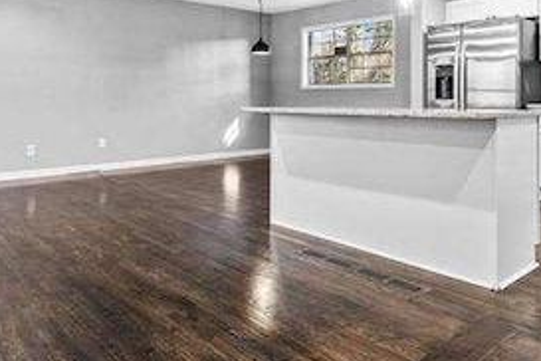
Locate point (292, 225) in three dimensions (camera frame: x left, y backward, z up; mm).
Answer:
(-165, -3966, -317)

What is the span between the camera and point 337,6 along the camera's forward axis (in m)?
7.50

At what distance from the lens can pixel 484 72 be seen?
5.28 meters

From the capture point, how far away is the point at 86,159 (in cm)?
658

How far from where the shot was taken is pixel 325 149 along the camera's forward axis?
11.8ft

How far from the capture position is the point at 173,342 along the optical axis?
2.24 meters

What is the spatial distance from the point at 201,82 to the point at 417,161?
209 inches

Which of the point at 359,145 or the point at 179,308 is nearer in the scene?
the point at 179,308

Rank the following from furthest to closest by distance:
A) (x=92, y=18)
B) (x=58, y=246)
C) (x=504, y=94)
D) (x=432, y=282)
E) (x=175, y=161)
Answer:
(x=175, y=161)
(x=92, y=18)
(x=504, y=94)
(x=58, y=246)
(x=432, y=282)

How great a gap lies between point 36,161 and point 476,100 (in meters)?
5.54

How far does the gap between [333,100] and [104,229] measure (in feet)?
16.3

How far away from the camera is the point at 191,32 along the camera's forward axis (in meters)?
7.41

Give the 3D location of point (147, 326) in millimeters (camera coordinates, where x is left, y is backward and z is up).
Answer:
(595, -2383, -663)

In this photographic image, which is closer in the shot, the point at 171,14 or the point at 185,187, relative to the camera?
the point at 185,187

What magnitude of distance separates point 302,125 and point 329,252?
3.28ft

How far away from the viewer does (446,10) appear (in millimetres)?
5764

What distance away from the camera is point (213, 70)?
25.7ft

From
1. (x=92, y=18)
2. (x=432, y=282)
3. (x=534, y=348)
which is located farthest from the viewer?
(x=92, y=18)

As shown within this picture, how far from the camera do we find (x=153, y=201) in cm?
494

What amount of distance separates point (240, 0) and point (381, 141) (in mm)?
5084

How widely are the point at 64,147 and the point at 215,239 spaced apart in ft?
12.0

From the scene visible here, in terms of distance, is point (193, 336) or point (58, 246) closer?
point (193, 336)

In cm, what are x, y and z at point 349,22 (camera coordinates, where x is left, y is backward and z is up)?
(-129, -740, 261)
